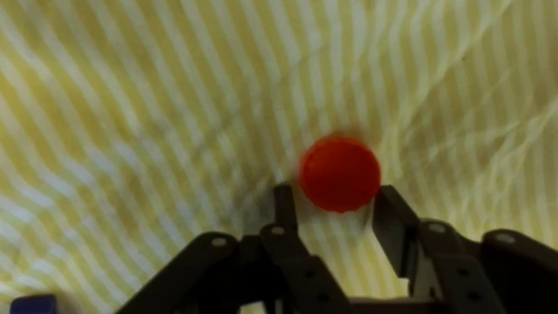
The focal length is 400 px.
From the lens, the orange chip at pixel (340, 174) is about 0.158 meters away.
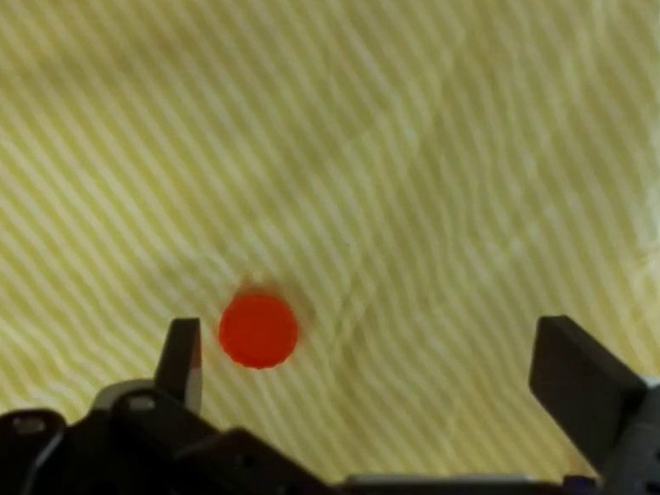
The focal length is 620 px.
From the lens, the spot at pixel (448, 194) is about 0.251 meters away.
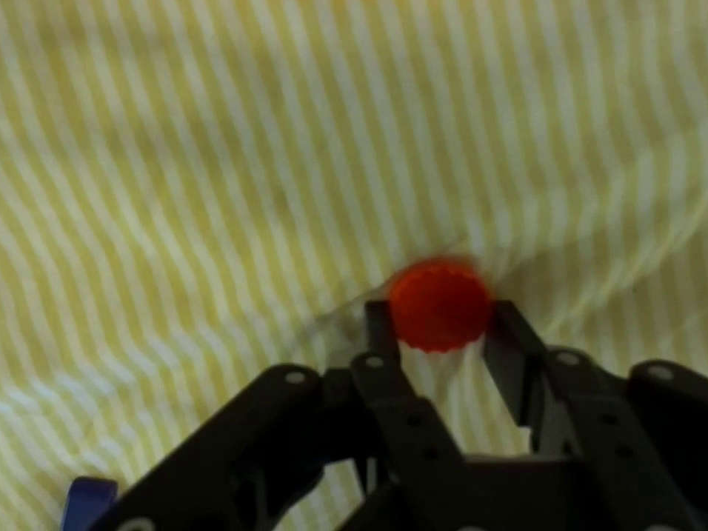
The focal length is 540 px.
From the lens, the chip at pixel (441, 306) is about 0.162 meters away.
